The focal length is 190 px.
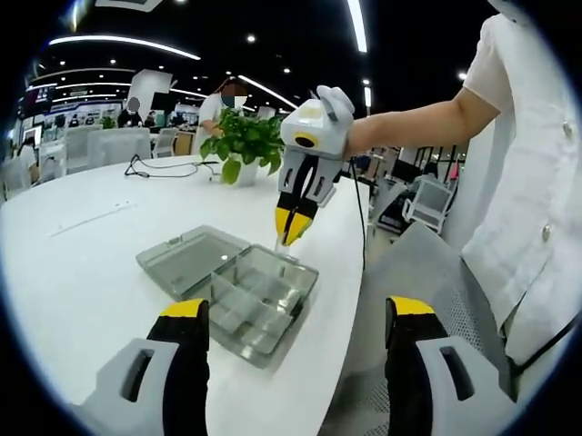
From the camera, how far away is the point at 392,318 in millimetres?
81

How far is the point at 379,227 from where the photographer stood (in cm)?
292.0

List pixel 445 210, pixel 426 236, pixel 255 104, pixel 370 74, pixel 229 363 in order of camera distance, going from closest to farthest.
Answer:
pixel 229 363 < pixel 426 236 < pixel 445 210 < pixel 370 74 < pixel 255 104

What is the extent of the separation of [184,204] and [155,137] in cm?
253.1

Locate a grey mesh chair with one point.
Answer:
(427, 263)

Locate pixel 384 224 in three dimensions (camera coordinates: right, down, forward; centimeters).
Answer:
(147.2, 12.5, 292.5)

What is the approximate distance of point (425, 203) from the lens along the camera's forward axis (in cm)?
193.8

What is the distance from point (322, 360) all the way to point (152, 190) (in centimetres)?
64.7

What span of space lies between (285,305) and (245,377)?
5.00 inches

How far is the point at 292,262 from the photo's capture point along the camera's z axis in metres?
0.293

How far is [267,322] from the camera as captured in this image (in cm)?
22.0

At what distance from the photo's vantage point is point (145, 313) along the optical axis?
0.165 meters

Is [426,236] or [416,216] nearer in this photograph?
[426,236]

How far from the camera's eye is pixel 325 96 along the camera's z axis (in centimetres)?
18.1

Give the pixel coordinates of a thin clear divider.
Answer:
(280, 253)

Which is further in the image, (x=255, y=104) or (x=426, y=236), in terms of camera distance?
(x=255, y=104)

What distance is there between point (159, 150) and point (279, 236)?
2877 mm

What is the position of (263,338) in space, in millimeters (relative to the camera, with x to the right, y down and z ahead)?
(-39, 147, 198)

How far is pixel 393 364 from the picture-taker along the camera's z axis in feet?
0.197
